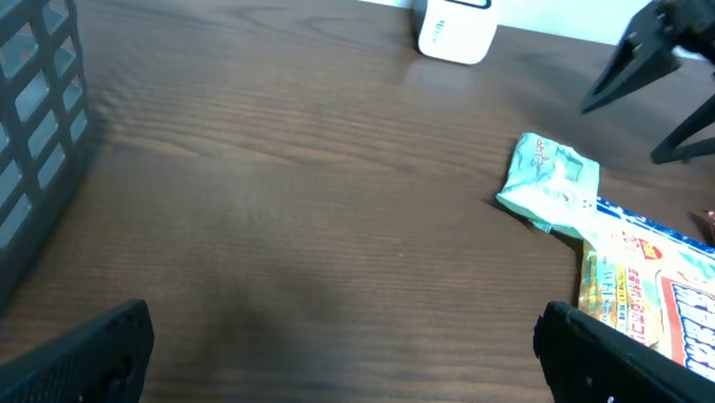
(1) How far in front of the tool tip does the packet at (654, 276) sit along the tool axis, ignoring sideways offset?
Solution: 15 centimetres
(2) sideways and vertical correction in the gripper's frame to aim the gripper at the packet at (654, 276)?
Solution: 22 centimetres right; 11 centimetres down
